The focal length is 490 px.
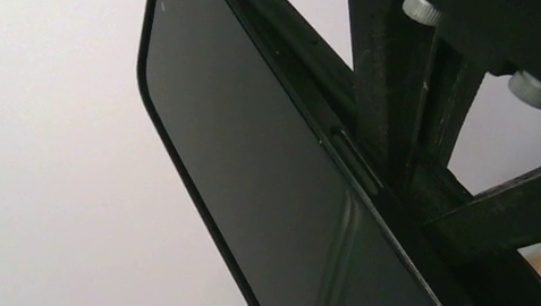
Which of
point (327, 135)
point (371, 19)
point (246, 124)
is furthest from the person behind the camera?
point (246, 124)

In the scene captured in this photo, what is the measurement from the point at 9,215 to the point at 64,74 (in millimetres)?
127

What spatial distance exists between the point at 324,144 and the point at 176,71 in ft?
0.257

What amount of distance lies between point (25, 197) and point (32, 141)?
0.048 meters

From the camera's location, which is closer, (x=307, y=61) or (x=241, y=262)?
(x=307, y=61)

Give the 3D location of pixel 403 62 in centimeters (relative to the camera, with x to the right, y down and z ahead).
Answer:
(2.3, -1.6, 9.0)

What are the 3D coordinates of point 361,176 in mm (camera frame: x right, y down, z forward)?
(19, 5, 104)

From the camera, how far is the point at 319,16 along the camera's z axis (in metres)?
0.405

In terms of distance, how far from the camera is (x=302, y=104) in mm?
114

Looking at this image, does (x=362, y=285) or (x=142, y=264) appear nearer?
(x=362, y=285)

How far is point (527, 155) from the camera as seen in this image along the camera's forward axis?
462 mm

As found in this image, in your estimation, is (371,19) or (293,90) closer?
(371,19)

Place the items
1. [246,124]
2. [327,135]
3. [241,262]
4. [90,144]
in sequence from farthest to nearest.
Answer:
[90,144], [241,262], [246,124], [327,135]

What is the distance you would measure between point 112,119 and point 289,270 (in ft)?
0.974

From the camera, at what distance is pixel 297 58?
0.122 metres

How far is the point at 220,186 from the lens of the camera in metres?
0.160

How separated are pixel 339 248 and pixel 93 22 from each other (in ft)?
1.092

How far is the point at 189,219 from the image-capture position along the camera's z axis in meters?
0.419

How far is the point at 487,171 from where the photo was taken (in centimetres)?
45.9

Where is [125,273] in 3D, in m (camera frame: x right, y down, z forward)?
(-0.127, 0.106, 0.417)

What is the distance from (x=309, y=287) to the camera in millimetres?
131

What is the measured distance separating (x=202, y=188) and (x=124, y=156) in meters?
0.246

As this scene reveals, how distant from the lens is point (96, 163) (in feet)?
1.306
